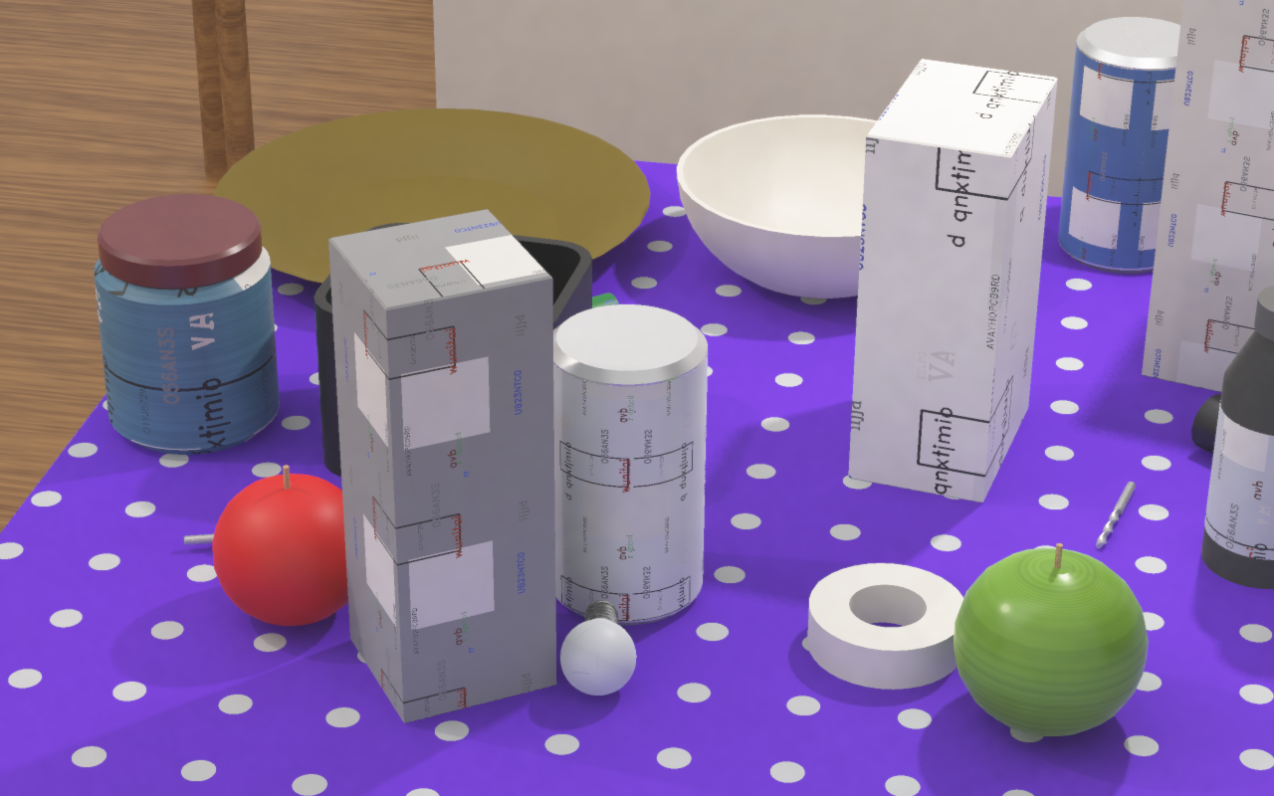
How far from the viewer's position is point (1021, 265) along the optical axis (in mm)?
1208

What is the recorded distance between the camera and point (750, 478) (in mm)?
1239

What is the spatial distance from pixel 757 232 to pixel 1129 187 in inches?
8.04

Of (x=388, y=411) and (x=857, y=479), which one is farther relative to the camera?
(x=857, y=479)

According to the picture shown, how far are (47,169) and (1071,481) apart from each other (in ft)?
6.578

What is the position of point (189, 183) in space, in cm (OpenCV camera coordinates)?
(-49.8, -23.9, 299.4)

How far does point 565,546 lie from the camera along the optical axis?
1123mm

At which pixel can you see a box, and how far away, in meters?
(950, 277), 1.173 meters

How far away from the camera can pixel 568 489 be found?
1107 mm

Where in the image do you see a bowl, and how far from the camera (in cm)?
(781, 194), 146.5 cm

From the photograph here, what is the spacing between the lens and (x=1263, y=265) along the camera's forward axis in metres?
1.273

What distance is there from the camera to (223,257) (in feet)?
3.973

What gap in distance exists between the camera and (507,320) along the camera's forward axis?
39.52 inches

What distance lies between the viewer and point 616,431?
3.551 ft

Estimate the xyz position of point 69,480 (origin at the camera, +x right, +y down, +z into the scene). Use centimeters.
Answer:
(-26.0, 3.8, 123.4)

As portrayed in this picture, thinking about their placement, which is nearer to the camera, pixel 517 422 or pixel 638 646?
pixel 517 422

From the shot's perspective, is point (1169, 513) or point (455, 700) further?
point (1169, 513)

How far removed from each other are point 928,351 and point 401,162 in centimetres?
43.7

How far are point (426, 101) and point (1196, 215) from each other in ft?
6.595
